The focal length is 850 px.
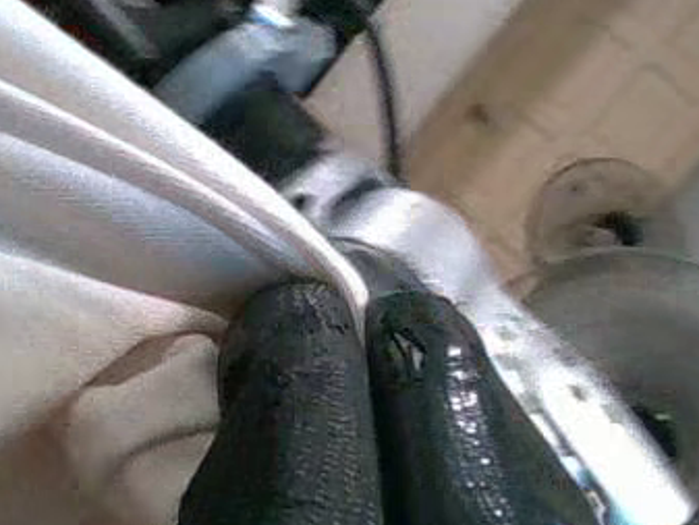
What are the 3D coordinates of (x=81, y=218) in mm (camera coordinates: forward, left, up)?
(85, 27, 4)

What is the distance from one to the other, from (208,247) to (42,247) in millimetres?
17

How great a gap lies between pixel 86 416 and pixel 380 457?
0.035 metres

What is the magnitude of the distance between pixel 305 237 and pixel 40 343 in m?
0.030

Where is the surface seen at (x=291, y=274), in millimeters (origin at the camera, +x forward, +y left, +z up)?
(88, 6, -1)

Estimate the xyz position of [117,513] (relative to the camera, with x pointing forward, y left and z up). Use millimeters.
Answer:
(93, 26, -28)

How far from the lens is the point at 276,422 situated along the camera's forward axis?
0.217ft

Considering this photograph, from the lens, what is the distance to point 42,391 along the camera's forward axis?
0.089 m

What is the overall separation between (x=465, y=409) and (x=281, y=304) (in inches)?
0.81

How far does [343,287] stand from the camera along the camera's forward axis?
88mm

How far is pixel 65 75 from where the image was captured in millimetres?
82

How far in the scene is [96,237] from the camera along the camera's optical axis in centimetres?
8.6

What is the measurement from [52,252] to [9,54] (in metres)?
0.020

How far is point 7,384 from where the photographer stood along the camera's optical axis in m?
0.088

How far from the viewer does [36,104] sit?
80mm

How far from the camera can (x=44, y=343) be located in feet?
0.285

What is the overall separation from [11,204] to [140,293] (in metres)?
0.016

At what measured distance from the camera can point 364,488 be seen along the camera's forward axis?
0.063m
